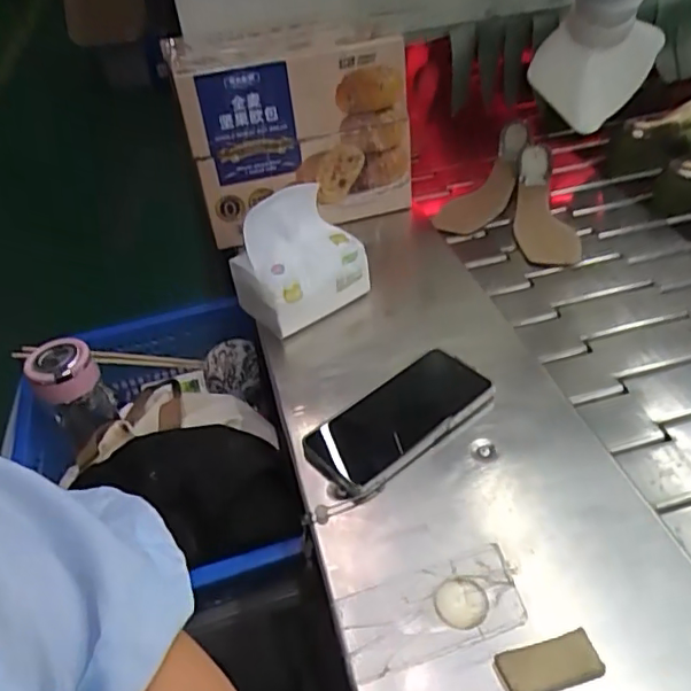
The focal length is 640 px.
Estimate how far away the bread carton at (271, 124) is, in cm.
80.1
